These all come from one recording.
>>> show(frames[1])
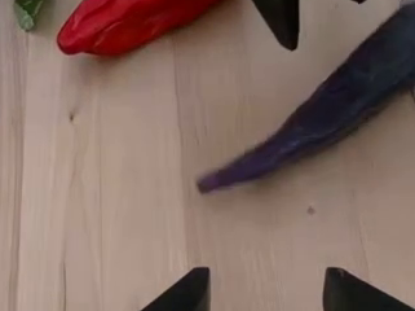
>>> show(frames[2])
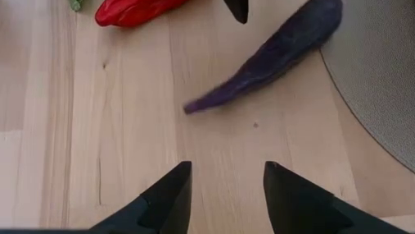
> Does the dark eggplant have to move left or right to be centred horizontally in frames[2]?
Left
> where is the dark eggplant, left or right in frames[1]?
Right
